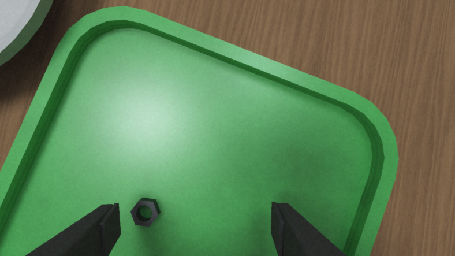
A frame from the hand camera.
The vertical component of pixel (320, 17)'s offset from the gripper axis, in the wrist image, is 10 cm up.
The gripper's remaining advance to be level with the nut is 2 cm.
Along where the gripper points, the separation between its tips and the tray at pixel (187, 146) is 3 cm.
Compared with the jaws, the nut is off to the left.
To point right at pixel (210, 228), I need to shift 1 cm to the right and 2 cm down.
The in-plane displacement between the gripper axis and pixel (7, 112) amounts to 11 cm to the left and 4 cm up.
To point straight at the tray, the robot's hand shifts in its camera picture up.
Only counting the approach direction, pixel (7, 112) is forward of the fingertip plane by 4 cm.
